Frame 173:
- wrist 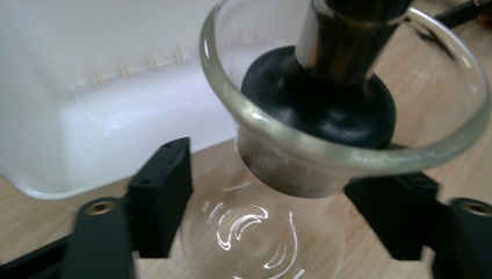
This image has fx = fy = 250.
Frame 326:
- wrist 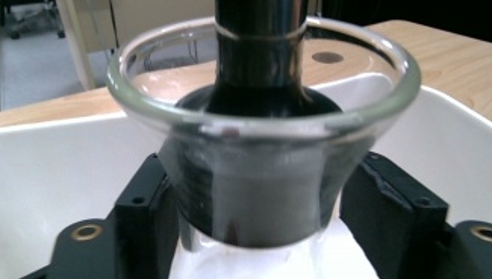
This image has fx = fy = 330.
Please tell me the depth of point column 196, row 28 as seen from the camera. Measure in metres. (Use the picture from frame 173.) 0.236 m.
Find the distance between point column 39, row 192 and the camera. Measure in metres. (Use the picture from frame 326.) 0.155 m.
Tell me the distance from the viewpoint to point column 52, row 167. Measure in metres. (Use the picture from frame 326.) 0.152 m.
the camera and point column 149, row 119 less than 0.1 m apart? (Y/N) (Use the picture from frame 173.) N.
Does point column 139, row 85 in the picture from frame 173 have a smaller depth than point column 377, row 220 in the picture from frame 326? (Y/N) N.
